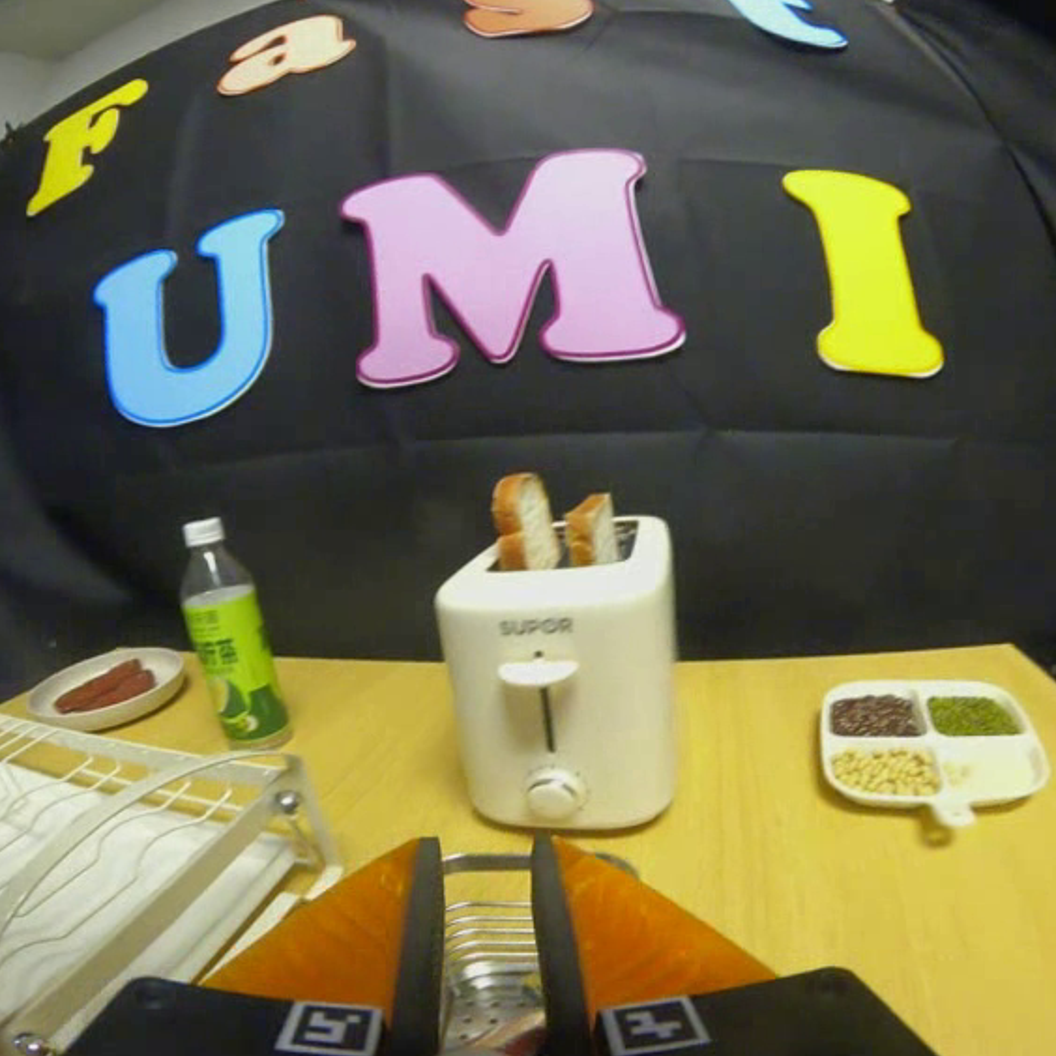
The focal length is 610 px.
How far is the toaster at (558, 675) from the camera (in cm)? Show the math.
True size: about 11.3 cm
Edges: (450, 682), (673, 669)
Size in the image = sqrt((673 - 450)^2 + (682 - 669)^2) = 223 px
Depth = focal length * true size / size in the image = 610 * 11.3 / 223 = 30.9 cm
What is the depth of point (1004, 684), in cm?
37.1
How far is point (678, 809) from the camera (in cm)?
33.5
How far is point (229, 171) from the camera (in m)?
0.55
